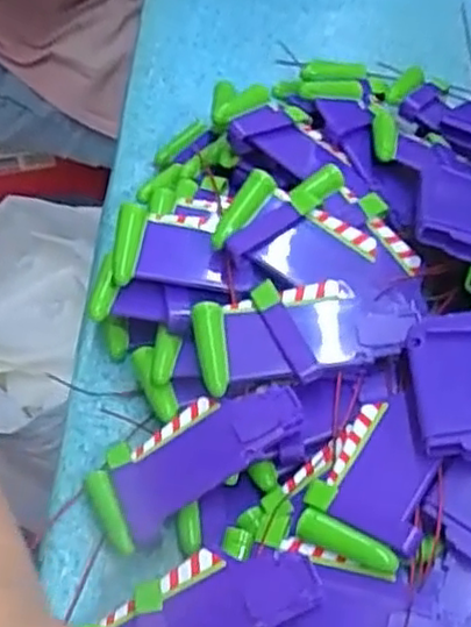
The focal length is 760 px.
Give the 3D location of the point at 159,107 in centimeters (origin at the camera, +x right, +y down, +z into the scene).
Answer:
(-4.3, -11.8, 47.9)

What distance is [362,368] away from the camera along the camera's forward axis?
1.011ft

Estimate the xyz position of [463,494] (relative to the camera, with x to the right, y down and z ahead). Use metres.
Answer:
(0.083, 0.066, 0.265)

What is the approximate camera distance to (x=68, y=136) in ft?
2.72

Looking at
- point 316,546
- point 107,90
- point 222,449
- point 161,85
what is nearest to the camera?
point 316,546

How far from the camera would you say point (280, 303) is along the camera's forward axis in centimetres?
31.3

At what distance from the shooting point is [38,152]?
91.5 cm

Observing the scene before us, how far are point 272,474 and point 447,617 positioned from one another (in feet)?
0.29

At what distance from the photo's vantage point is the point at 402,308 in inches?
12.37

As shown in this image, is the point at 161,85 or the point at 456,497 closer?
the point at 456,497

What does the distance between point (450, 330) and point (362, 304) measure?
1.60 inches

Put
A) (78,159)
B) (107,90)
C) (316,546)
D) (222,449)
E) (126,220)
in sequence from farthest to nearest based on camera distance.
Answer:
(78,159) → (107,90) → (126,220) → (222,449) → (316,546)

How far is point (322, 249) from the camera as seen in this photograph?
1.080 ft

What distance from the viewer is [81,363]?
35.8cm

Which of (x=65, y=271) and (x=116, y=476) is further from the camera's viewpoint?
(x=65, y=271)

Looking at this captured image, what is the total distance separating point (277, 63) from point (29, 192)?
505 millimetres

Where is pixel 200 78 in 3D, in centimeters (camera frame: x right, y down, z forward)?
(-1.9, -13.9, 49.3)

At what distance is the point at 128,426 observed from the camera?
0.33m

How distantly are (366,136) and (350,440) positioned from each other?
0.17 meters

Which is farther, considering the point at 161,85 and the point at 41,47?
the point at 41,47

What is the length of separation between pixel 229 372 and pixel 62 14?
0.62 meters

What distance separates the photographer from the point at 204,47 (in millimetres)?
512

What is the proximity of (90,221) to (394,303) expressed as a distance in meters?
0.66
